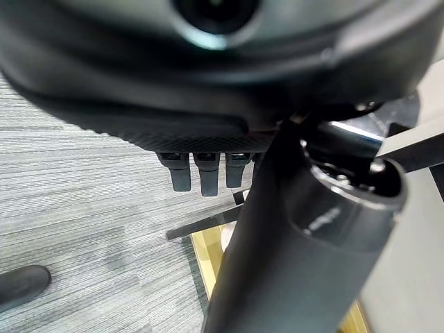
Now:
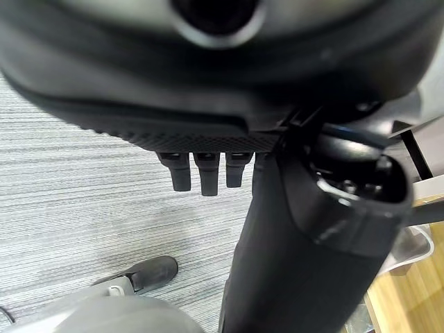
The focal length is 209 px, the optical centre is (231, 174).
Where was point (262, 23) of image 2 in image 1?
moved
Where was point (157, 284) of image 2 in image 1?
[21, 300]
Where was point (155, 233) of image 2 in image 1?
[19, 240]
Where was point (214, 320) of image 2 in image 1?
[102, 326]
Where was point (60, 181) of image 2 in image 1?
out of view
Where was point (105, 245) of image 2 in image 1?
out of view
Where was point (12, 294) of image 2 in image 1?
out of view
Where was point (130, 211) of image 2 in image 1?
out of view
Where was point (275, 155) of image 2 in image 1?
on the gripper
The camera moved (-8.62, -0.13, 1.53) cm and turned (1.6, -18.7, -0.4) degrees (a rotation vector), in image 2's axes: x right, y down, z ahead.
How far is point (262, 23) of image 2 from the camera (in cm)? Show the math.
Same point in image 1: it moved, so can't triangulate
Depth by eye ≈ 4.0 cm
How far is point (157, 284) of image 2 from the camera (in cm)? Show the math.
Same point in image 1: (21, 300)
Lens distortion: too large to triangulate
Depth by eye ≈ 43.6 cm
